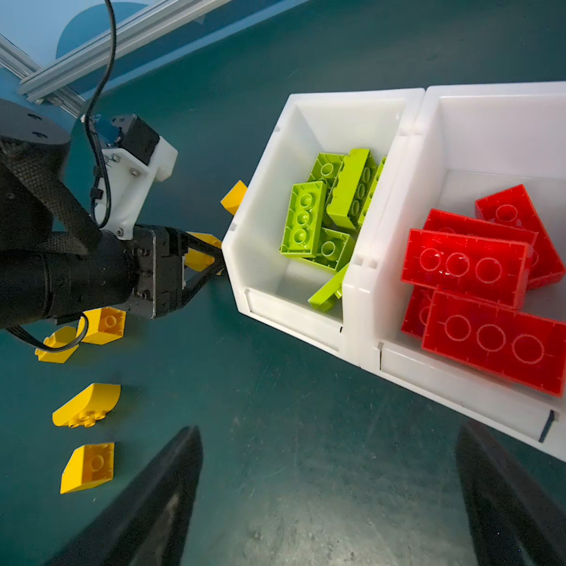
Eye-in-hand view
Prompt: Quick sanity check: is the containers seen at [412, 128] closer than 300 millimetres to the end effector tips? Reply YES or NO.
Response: YES.

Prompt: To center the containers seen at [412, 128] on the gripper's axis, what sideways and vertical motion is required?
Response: Right 67 millimetres, up 66 millimetres.

